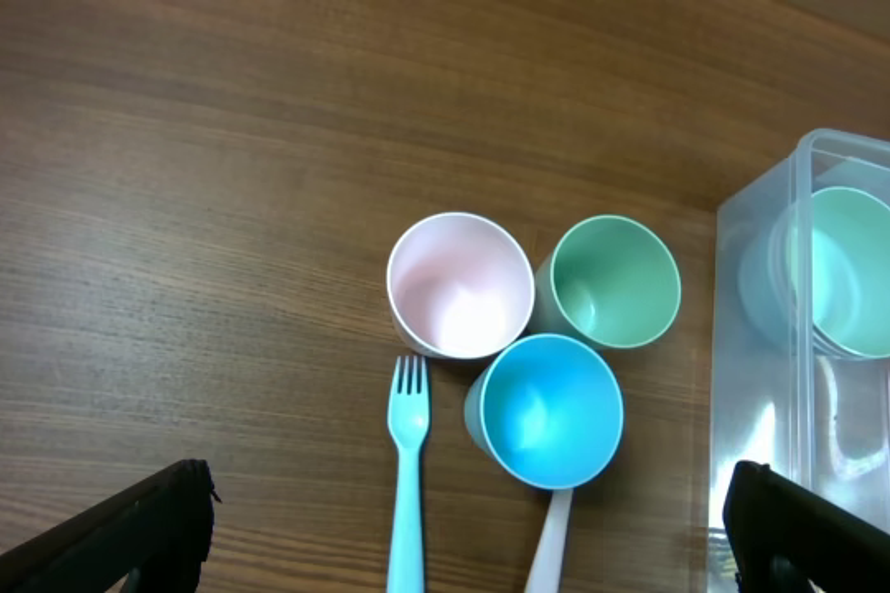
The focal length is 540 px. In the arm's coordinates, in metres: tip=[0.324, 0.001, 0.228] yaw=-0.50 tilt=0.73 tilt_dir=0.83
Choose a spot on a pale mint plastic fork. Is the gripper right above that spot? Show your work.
Pale mint plastic fork: pixel (411, 406)
Spot straight below the gripper: (385, 449)
Error right in the picture ≈ 0.014 m
Error up in the picture ≈ 0.026 m
Picture right, in the arm's axes = (cos(yaw), sin(yaw)) = (cos(-0.50), sin(-0.50)) = (0.878, -0.479)
Picture up, in the arm's axes = (-sin(yaw), cos(yaw)) = (0.479, 0.878)
Move = error right × picture right + error up × picture up = 0.014 × (0.878, -0.479) + 0.026 × (0.479, 0.878) = (0.025, 0.016) m
New position = tip + move = (0.324, 0.001) + (0.025, 0.016) = (0.349, 0.017) m
Distance to move = √(0.025² + 0.016²) = 0.030 m
Lined up (within 0.02 m)? 0.030 ≥ 0.02, so no
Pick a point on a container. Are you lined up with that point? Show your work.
Container: pixel (861, 427)
Spot straight below the gripper: (385, 449)
Error right in the picture ≈ 0.360 m
Error up in the picture ≈ 0.017 m
Picture right, in the arm's axes = (cos(yaw), sin(yaw)) = (cos(-0.50), sin(-0.50)) = (0.878, -0.479)
Picture up, in the arm's axes = (-sin(yaw), cos(yaw)) = (0.479, 0.878)
Move = error right × picture right + error up × picture up = 0.360 × (0.878, -0.479) + 0.017 × (0.479, 0.878) = (0.324, -0.158) m
New position = tip + move = (0.324, 0.001) + (0.324, -0.158) = (0.648, -0.157) m
Distance to move = √(0.324² + (-0.158)²) = 0.360 m
Lined up (within 0.02 m)? 0.360 ≥ 0.02, so no
